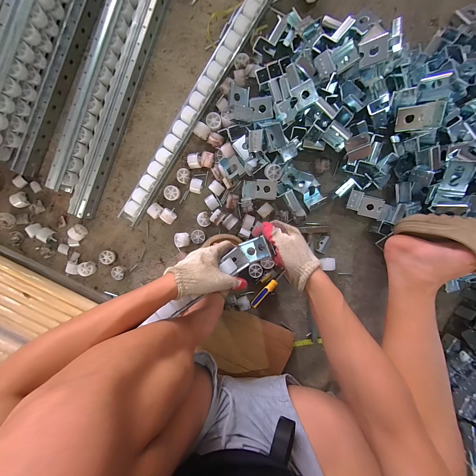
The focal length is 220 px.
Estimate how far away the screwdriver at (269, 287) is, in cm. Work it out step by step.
Opposite edges: (251, 306), (284, 273)
Physical size across the line of sight ≈ 11.9 cm
Size in pixels = sqrt((284 - 251)^2 + (306 - 273)^2) = 47 px
Distance = focal length * physical size / size in pixels = 220 * 11.9 / 47 = 55.7 cm
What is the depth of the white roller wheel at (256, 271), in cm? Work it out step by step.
Opposite edges: (256, 263), (255, 279)
Physical size across the line of sight ≈ 4.1 cm
Size in pixels = sqrt((256 - 255)^2 + (279 - 263)^2) = 16 px
Distance = focal length * physical size / size in pixels = 220 * 4.1 / 16 = 56.4 cm
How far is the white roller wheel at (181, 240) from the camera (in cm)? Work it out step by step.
Opposite edges: (173, 240), (190, 240)
Physical size across the line of sight ≈ 4.2 cm
Size in pixels = 190 - 173 = 17 px
Distance = focal length * physical size / size in pixels = 220 * 4.2 / 17 = 54.4 cm
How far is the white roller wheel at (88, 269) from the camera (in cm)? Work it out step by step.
Opposite edges: (76, 269), (97, 269)
Physical size across the line of sight ≈ 5.2 cm
Size in pixels = 97 - 76 = 21 px
Distance = focal length * physical size / size in pixels = 220 * 5.2 / 21 = 54.5 cm
